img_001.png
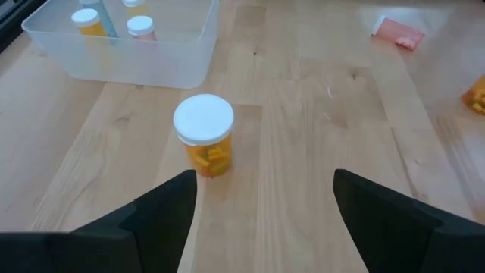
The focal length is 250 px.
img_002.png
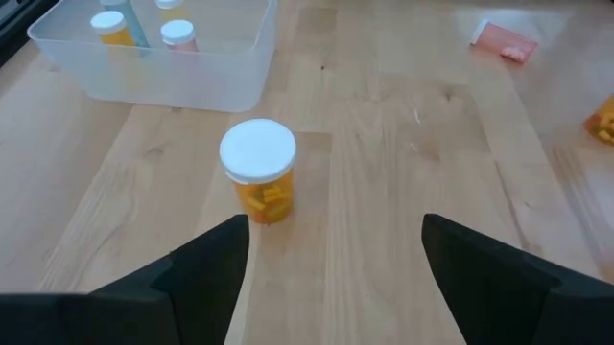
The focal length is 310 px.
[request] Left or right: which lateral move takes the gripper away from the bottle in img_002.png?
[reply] right
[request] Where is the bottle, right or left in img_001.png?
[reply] left
